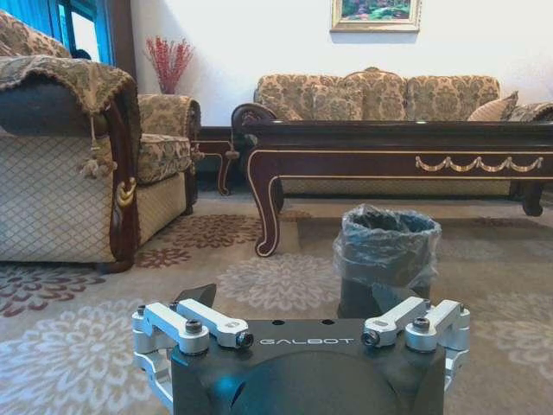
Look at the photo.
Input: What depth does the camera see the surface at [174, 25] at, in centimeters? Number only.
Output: 305.0
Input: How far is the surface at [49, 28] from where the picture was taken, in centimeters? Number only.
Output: 275.6
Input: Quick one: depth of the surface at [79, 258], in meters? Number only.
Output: 1.109
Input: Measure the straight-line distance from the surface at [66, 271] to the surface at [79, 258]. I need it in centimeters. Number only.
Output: 10.6
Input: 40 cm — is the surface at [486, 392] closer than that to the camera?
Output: No.
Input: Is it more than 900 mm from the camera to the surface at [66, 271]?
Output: Yes.
